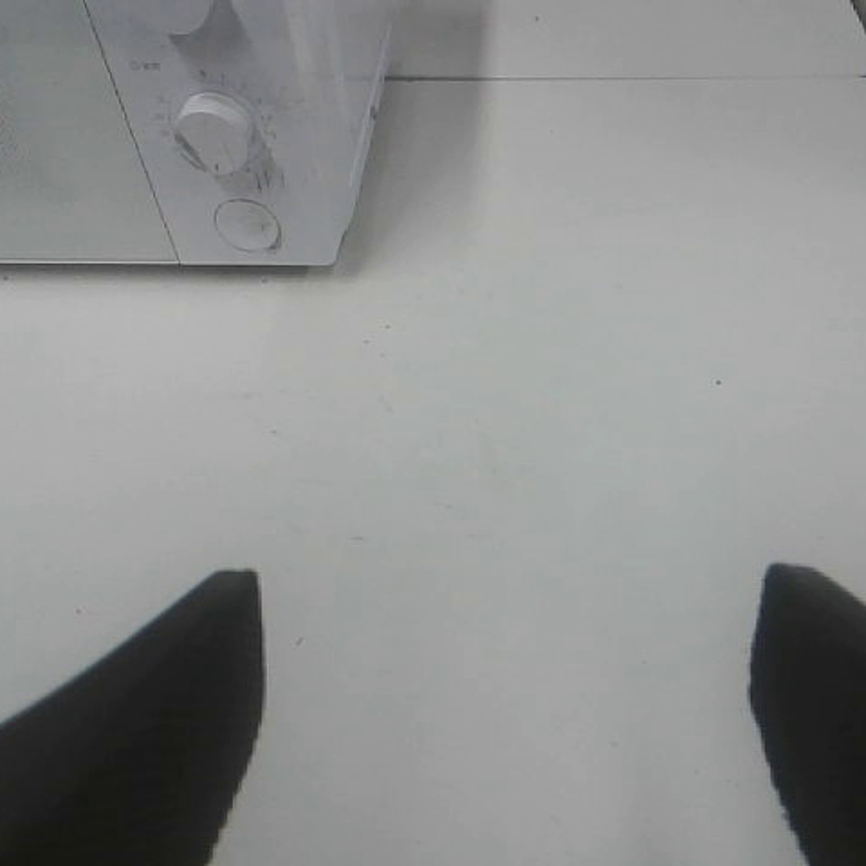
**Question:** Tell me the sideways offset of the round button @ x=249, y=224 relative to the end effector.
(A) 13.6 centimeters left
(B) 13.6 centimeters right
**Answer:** (A) 13.6 centimeters left

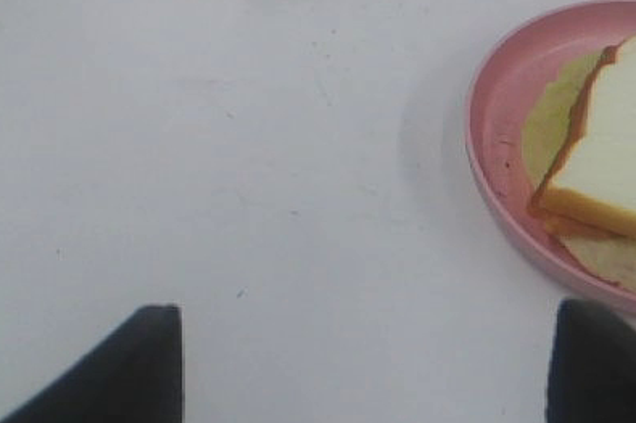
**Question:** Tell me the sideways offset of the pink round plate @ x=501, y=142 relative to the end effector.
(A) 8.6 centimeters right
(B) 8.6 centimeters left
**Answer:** (A) 8.6 centimeters right

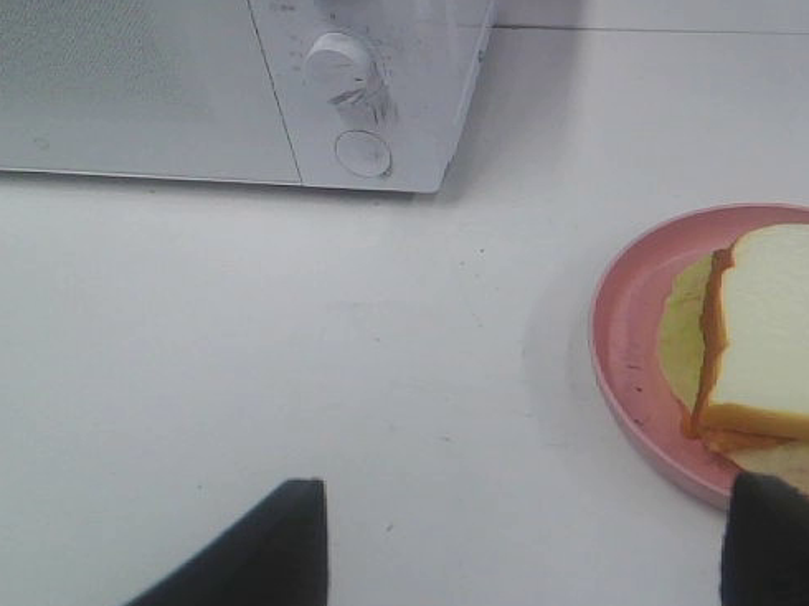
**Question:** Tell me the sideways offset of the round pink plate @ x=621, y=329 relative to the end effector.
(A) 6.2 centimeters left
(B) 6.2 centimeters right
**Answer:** (B) 6.2 centimeters right

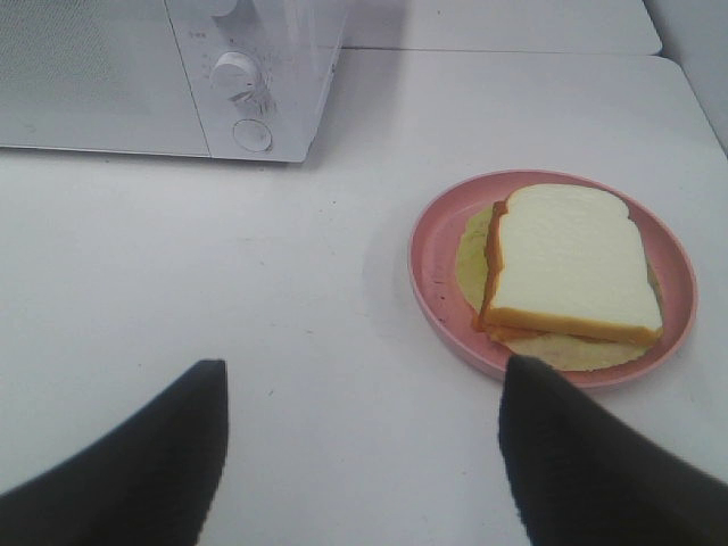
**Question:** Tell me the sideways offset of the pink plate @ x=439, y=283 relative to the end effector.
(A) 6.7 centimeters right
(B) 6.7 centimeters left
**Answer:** (A) 6.7 centimeters right

